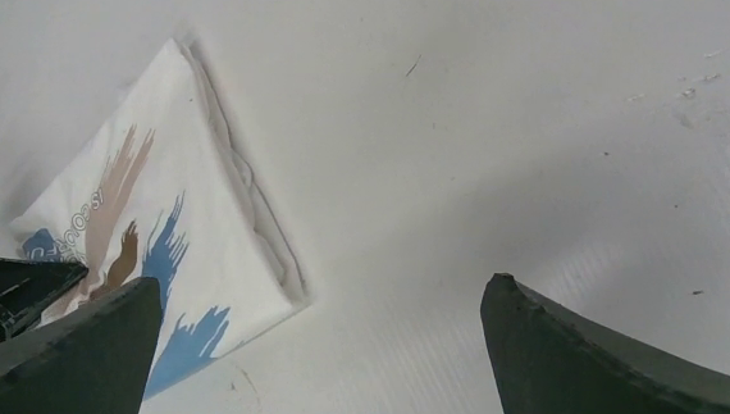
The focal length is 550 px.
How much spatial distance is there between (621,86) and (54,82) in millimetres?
465

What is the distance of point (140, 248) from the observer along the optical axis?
0.424 metres

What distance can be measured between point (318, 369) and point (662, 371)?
28.0 centimetres

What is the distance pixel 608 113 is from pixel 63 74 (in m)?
0.447

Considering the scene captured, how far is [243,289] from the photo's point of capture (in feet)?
1.206

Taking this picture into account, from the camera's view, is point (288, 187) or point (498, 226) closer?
point (498, 226)

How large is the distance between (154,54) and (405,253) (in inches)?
10.12

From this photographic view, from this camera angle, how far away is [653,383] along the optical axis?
0.079m

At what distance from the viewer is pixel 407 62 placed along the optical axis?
0.313 m

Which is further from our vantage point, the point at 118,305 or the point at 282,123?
the point at 282,123

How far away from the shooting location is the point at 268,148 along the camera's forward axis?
0.362 metres

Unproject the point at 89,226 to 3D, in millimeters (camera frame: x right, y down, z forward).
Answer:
(-237, 16, 457)

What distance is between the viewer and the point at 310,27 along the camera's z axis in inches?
13.57

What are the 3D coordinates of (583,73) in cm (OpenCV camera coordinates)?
(10.1, -6.3, 26.8)

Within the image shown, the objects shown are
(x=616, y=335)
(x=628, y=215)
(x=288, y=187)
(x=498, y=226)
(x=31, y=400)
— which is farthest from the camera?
(x=288, y=187)

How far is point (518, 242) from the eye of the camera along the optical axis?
0.283 m

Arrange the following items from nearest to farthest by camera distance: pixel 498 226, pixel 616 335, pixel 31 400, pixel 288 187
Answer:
pixel 31 400 → pixel 616 335 → pixel 498 226 → pixel 288 187

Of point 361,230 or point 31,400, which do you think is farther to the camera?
point 361,230

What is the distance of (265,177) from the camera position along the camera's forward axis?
0.363m

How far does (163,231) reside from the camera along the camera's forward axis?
0.410 metres

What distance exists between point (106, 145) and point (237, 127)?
146 mm

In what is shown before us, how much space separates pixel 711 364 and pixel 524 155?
121mm

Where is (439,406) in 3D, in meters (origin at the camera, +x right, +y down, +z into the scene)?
(0.040, 0.109, 0.305)
